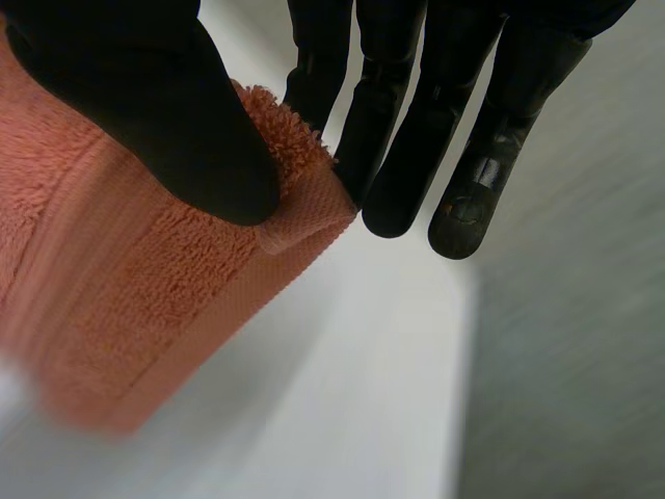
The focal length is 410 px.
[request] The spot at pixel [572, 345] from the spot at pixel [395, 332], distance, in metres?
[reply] Around 0.502 m
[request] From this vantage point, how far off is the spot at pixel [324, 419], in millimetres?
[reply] Around 296 mm
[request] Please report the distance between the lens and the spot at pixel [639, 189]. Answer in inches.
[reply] Around 22.8 in
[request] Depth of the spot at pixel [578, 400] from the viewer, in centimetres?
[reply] Around 77.5 cm
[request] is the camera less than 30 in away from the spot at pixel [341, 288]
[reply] Yes
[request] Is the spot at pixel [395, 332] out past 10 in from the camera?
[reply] Yes
